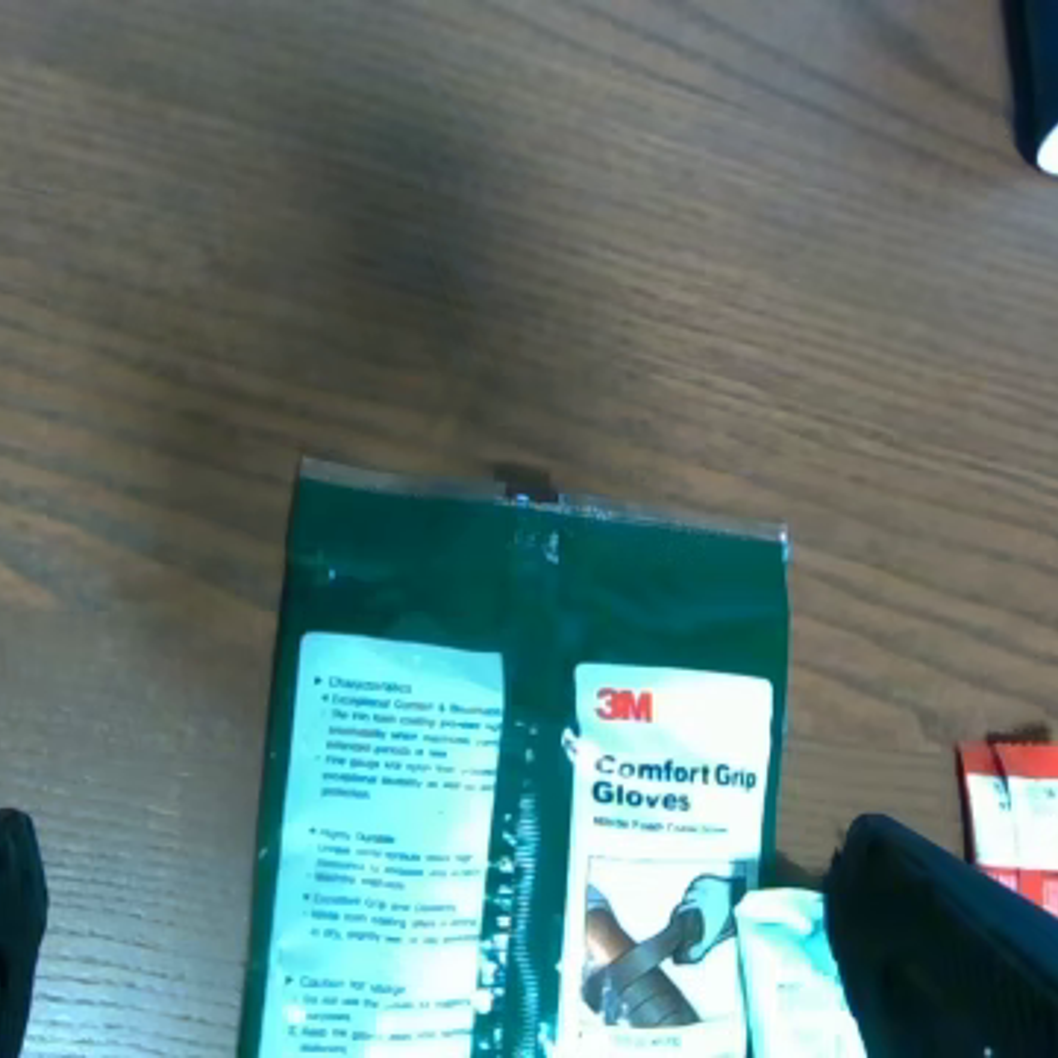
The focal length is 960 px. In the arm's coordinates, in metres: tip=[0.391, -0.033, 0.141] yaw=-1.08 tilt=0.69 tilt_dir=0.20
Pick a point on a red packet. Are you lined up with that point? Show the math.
Red packet: at (1015, 774)
Where the gripper would land if lowered vertically: (292, 787)
Offset right in the image ≈ 0.207 m
Offset up in the image ≈ 0.001 m
Image right, in the arm's axes = (cos(yaw), sin(yaw)) = (cos(-1.08), sin(-1.08)) = (0.471, -0.882)
Image up, in the arm's axes = (-sin(yaw), cos(yaw)) = (0.882, 0.471)
Move = offset right × image right + offset up × image up = 0.207 × (0.471, -0.882) + 0.001 × (0.882, 0.471) = (0.098, -0.182) m
New position = tip + move = (0.391, -0.033) + (0.098, -0.182) = (0.489, -0.215) m
Length of the move = √(0.098² + (-0.182)²) = 0.207 m
Lined up (within 0.02 m)? 0.207 ≥ 0.02, so no
